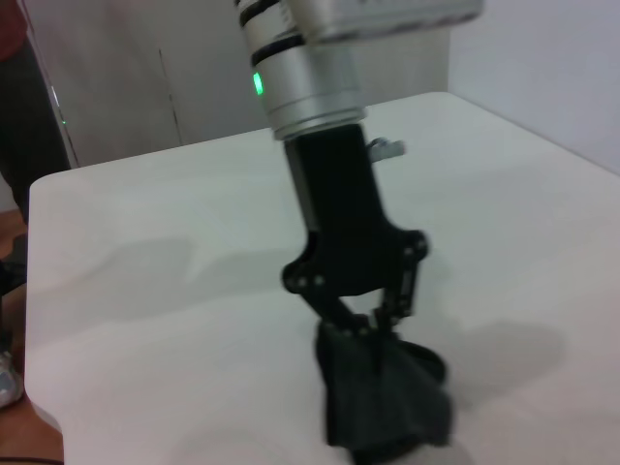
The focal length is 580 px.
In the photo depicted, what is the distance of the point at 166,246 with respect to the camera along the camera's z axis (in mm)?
578

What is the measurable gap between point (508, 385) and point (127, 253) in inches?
14.37

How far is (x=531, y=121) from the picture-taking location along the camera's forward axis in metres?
0.73

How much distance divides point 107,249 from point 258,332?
0.21 m

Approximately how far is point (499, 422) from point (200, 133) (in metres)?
1.80

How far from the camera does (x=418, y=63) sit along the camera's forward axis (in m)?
1.13

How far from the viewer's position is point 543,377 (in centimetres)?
40.9

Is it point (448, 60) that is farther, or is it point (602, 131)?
point (448, 60)

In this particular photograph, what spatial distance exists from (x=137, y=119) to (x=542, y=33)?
1.51 metres

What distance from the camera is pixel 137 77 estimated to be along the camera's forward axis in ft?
6.07

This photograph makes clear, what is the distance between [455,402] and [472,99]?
1.786ft

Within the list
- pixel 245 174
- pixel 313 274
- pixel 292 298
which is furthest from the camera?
pixel 245 174

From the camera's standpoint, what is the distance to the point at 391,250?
1.040 ft

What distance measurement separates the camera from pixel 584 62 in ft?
2.08

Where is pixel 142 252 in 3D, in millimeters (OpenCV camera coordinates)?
(-168, 18, 570)

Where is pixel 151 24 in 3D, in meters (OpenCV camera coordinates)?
(-0.495, -0.630, 1.777)

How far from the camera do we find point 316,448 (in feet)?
1.22

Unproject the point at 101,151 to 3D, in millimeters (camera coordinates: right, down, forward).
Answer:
(-708, -272, 1944)

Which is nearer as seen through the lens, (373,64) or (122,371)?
(122,371)

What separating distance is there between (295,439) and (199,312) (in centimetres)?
15.6

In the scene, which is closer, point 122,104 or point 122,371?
point 122,371

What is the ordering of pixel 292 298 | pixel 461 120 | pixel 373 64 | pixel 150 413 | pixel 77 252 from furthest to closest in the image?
pixel 373 64, pixel 461 120, pixel 77 252, pixel 292 298, pixel 150 413

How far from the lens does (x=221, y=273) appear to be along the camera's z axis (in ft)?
1.75
